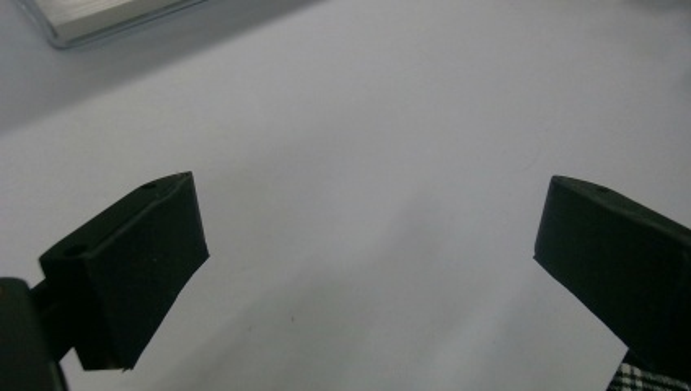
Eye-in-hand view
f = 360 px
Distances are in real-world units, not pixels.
distance from the spot at pixel (152,287) to the spot at pixel (646,153) is roughly 24.6 cm
The distance between the lens and the spot at pixel (646,153) is 19.7 cm.
Comparing the spot at pixel (528,95) with the spot at pixel (111,118), the nearer to the camera is the spot at pixel (111,118).
The estimated depth of the spot at pixel (152,287) from the camera is 7.2 cm.
Relative to the camera, the spot at pixel (142,109) is deeper than the spot at pixel (341,325) by 4.9 cm.
In this image, the depth of the spot at pixel (370,162) is roughly 17.5 cm.
